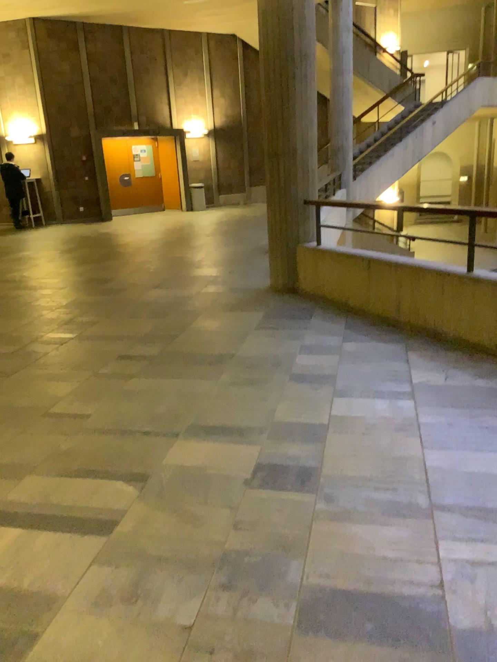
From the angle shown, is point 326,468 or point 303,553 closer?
point 303,553

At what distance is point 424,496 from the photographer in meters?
2.23

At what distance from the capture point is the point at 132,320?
4902mm

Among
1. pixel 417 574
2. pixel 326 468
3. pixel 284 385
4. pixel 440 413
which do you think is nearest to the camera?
pixel 417 574

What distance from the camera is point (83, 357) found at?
4109mm

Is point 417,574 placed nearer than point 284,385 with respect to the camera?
Yes

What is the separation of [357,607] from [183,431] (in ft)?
4.69

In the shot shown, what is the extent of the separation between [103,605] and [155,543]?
1.05ft

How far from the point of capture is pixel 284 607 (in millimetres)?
1725

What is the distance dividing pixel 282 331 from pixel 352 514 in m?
2.44

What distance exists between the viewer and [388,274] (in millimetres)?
4496

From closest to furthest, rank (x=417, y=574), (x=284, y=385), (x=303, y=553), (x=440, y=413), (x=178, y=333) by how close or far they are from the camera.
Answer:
(x=417, y=574), (x=303, y=553), (x=440, y=413), (x=284, y=385), (x=178, y=333)

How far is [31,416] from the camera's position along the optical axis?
10.5 feet

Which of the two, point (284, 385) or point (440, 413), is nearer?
point (440, 413)

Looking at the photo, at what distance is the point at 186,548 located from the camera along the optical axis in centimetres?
203

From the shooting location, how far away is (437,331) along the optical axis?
4090 mm

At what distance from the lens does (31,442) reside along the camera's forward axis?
9.53 feet

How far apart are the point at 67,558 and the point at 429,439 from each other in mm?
1702

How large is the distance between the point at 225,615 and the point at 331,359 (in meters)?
2.30

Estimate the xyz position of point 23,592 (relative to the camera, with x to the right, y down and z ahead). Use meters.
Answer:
(-0.76, 0.91, 1.86)

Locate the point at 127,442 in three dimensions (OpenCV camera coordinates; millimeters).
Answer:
(-623, 613, 2848)

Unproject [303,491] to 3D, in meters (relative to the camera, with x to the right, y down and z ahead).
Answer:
(0.24, 0.71, 2.34)

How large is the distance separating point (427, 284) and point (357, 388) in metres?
1.25
